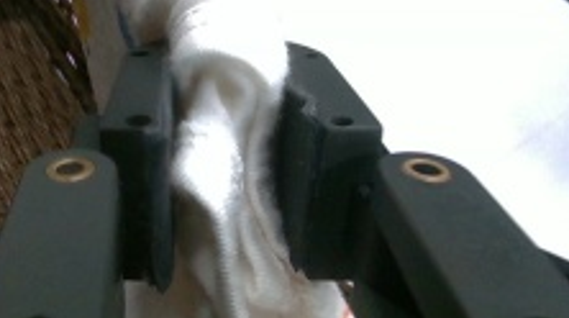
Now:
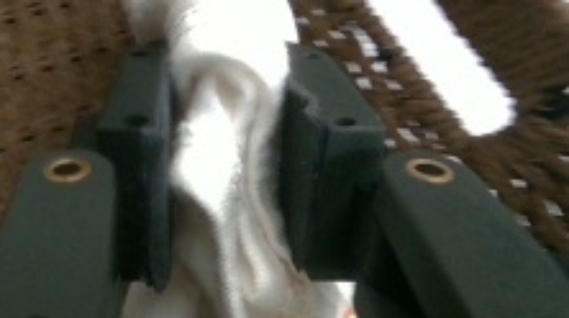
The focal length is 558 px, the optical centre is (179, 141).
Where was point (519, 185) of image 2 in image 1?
hidden
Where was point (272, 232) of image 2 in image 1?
moved
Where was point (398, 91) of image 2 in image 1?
hidden
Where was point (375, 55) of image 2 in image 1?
hidden
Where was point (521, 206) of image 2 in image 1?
hidden
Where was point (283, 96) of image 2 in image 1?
on the gripper
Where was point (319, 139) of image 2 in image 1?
on the gripper
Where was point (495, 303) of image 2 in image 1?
on the gripper
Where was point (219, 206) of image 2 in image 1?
moved
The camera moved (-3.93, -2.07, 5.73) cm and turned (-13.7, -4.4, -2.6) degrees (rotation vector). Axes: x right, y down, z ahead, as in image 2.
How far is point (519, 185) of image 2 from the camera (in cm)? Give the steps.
Same point in image 1: hidden, so can't triangulate
Estimated depth ≈ 17.0 cm
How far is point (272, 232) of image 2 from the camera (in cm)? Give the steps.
Same point in image 1: it moved, so can't triangulate
Estimated depth ≈ 9.9 cm
